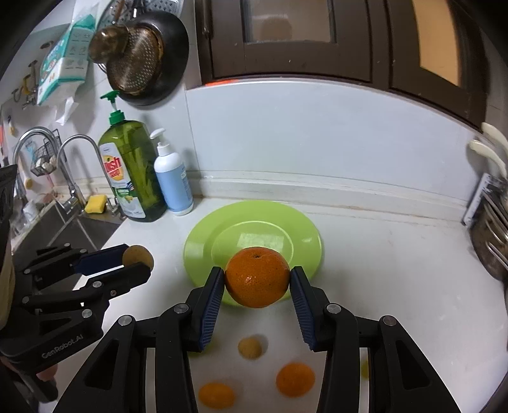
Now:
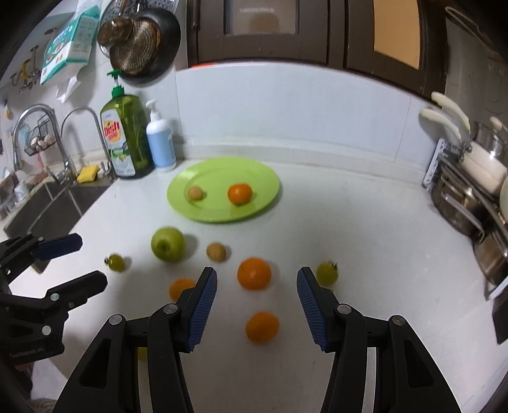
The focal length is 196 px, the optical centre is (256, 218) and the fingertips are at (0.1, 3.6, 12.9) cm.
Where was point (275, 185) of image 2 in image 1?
[314, 239]
